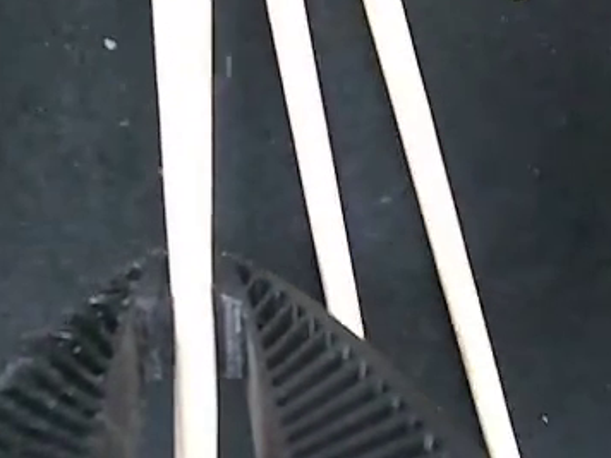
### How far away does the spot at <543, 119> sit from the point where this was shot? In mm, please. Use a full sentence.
The spot at <543, 119> has a depth from the camera of 147 millimetres.

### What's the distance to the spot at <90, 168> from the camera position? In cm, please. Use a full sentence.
The depth of the spot at <90, 168> is 13.3 centimetres.

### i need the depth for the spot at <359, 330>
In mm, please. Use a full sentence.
The distance between the lens and the spot at <359, 330> is 154 millimetres.

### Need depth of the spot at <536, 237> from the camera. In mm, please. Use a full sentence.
In camera coordinates, the spot at <536, 237> has a depth of 156 millimetres.

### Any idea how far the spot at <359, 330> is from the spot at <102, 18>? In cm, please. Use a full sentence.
The direct distance between the spot at <359, 330> and the spot at <102, 18> works out to 7.6 centimetres.

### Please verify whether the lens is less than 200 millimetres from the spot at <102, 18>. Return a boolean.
true

